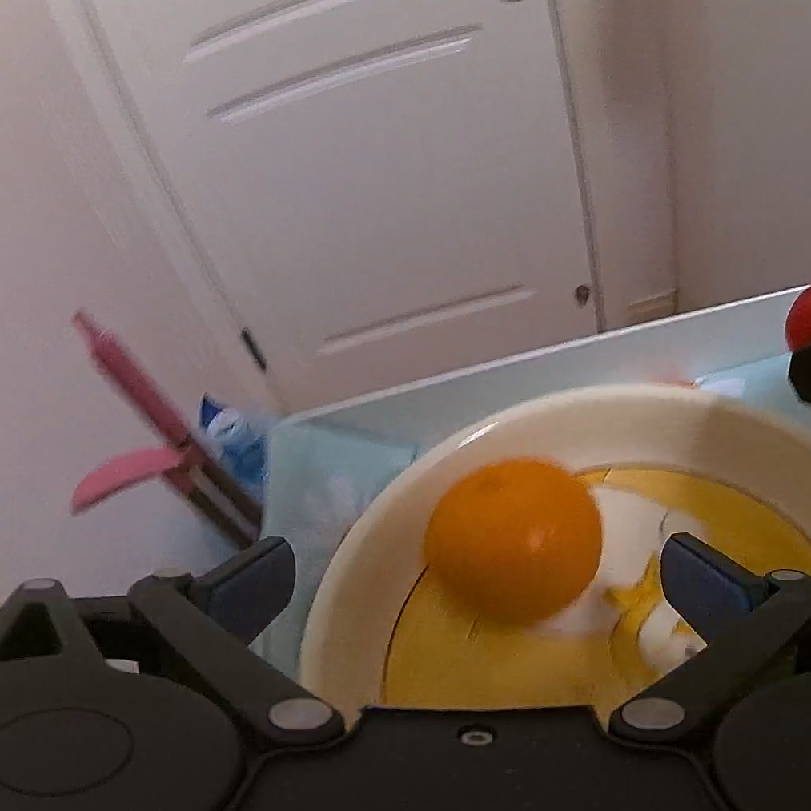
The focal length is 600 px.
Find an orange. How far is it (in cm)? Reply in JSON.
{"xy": [514, 536], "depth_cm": 17.6}
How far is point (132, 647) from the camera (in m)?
0.082
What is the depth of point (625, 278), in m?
1.285
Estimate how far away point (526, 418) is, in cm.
22.7
